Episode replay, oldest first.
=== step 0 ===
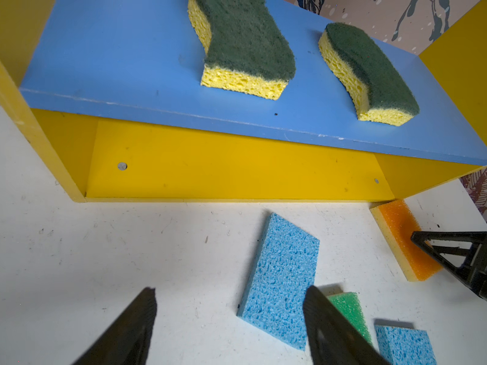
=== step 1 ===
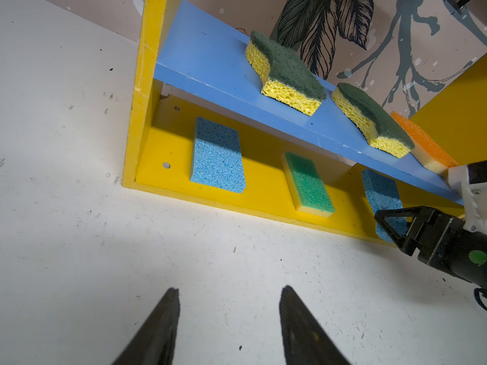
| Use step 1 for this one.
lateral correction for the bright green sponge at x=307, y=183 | right |
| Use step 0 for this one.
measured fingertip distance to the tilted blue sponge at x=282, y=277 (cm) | 16.7 |
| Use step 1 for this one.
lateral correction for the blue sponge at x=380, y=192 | right |
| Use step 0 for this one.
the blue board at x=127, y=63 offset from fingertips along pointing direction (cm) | 8.4 |
